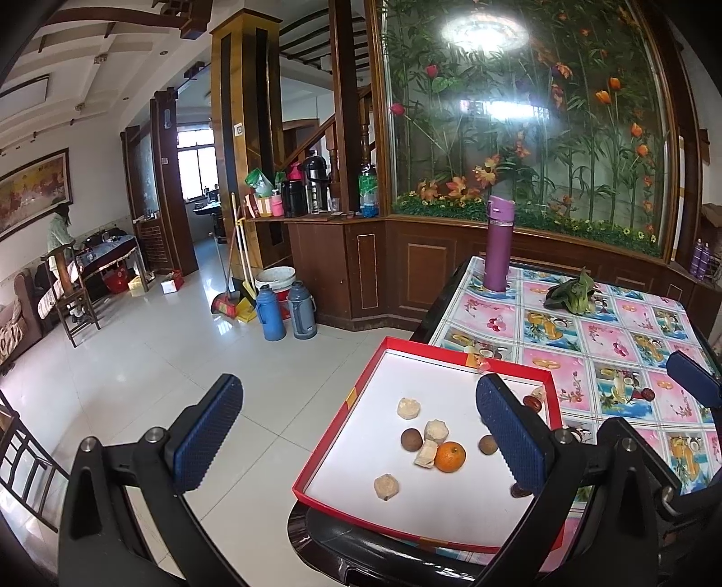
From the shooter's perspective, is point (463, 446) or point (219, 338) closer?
point (463, 446)

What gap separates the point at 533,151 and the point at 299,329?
5.644 feet

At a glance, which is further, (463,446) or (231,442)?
(231,442)

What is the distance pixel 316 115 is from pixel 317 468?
556.2cm

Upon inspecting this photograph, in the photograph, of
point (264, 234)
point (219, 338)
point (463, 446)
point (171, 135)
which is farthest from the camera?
point (171, 135)

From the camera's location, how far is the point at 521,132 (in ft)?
3.464

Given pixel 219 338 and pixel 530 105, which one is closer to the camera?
pixel 530 105

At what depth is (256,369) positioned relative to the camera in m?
1.519

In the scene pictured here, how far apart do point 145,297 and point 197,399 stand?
2119mm

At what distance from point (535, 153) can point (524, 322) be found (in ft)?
3.768

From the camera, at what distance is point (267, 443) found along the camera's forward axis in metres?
1.067

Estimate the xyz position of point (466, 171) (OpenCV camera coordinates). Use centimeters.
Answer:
(57.6, -66.9, 128.9)

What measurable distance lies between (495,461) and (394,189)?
1.522m

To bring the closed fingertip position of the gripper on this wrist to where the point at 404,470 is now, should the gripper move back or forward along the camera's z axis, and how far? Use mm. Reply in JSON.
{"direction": "forward", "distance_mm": 113}

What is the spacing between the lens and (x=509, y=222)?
21.38 inches

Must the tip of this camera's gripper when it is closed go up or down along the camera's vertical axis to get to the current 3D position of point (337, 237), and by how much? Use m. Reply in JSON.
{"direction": "up", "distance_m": 0.380}

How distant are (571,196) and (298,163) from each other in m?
1.836

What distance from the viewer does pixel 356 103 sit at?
142.0 cm

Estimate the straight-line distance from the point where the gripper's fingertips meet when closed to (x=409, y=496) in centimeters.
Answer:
18.7

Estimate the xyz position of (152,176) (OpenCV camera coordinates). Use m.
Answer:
(-2.851, -1.681, 2.786)

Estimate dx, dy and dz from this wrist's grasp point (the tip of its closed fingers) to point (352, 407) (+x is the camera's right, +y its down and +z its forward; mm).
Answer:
(-6, 97, 186)

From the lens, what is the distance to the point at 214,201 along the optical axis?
4044 millimetres

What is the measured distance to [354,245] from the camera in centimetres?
159.2

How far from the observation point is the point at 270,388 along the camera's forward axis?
54.53 inches

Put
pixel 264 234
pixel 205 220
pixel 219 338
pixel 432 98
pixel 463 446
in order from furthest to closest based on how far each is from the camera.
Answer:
pixel 205 220
pixel 264 234
pixel 219 338
pixel 432 98
pixel 463 446

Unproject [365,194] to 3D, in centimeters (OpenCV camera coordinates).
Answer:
(4.4, -58.6, 150.3)

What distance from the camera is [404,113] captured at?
129.9 cm
